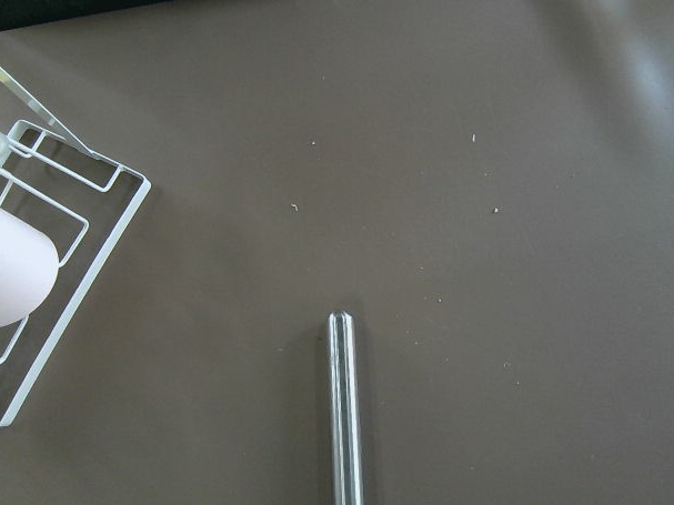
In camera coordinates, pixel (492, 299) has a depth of 0.437 m.
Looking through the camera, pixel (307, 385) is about 0.417 m away.
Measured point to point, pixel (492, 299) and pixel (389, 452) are 0.152 m apart.
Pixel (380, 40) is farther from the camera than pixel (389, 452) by 0.093 m.
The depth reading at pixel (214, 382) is 0.416 m.
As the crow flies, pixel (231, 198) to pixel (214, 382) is 0.157 m.
